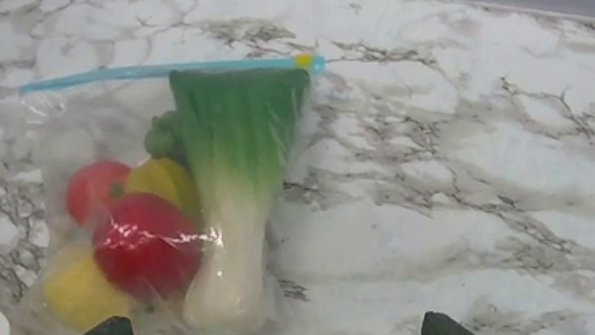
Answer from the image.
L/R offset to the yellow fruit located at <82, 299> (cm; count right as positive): -15.5
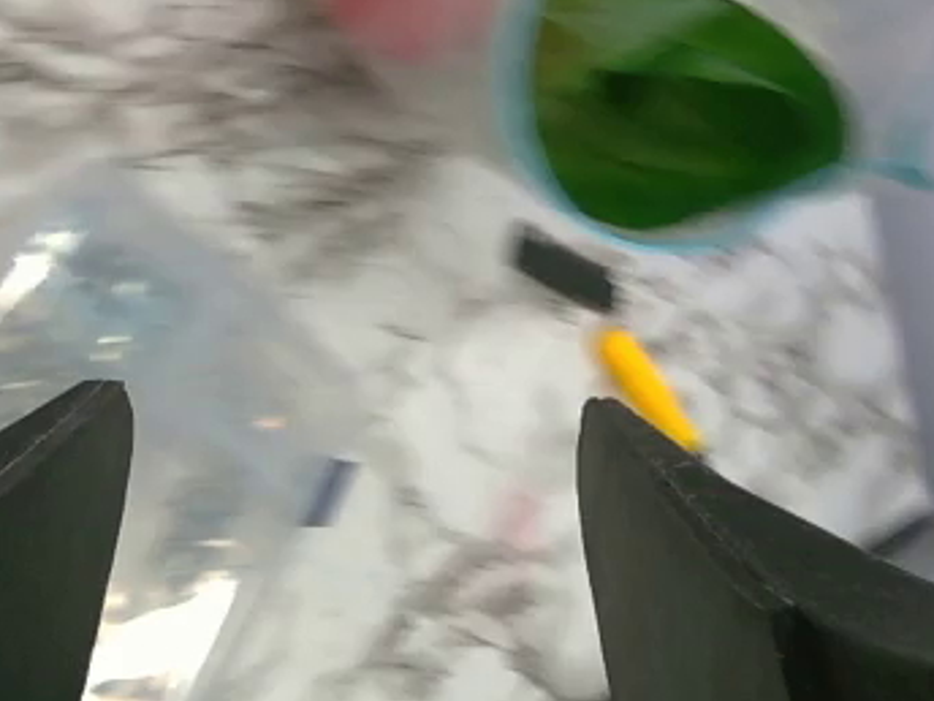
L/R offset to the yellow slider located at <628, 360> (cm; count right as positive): +12.9
